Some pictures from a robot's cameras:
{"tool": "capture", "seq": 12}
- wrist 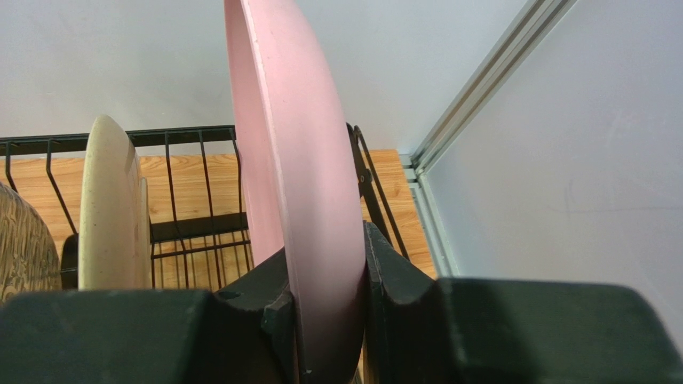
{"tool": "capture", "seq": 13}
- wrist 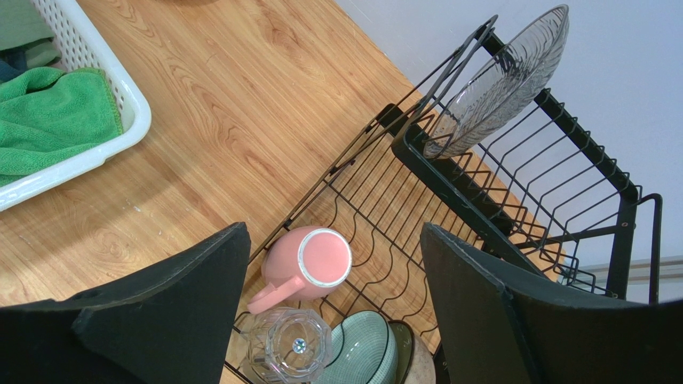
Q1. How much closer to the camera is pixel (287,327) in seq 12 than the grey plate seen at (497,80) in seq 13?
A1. 262 millimetres

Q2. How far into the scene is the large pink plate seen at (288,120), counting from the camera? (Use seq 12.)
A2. 81 millimetres

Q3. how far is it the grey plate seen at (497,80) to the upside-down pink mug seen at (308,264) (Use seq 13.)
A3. 258 millimetres

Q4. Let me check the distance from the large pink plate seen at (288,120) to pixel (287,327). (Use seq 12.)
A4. 47 millimetres

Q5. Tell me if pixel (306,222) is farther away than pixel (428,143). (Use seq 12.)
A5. no

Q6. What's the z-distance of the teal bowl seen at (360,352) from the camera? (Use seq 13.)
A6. 400 millimetres

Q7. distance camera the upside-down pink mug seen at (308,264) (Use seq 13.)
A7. 328 millimetres

